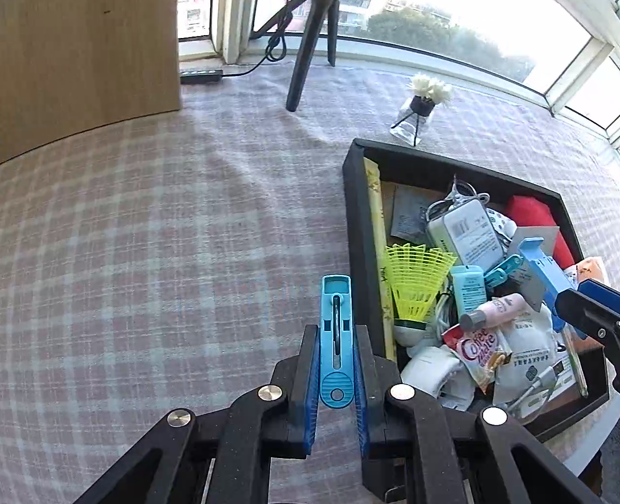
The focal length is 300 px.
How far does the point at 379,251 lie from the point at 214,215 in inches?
5.76

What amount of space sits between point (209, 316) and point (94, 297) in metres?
0.107

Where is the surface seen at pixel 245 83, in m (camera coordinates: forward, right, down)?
(0.339, -0.088, -0.218)

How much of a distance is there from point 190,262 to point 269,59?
31.1 cm

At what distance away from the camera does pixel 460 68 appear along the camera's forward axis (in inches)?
18.80

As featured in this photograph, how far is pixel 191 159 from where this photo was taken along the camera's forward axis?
0.908 feet

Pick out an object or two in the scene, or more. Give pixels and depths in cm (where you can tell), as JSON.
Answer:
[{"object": "light blue clip", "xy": [337, 339], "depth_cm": 11.0}, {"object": "black box", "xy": [359, 236]}]

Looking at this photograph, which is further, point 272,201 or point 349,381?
point 272,201

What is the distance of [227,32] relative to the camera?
336 millimetres

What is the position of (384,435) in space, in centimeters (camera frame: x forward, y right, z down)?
(6.4, 1.8, 4.6)

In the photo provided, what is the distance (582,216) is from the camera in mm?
375

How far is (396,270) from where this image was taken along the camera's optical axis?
23.3cm

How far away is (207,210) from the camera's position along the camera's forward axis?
0.842 ft

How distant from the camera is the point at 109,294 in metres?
0.209

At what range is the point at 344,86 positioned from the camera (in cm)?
37.2

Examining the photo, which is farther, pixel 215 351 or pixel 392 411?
pixel 215 351

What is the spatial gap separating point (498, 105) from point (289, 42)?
415mm

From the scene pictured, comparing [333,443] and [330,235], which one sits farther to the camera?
[330,235]
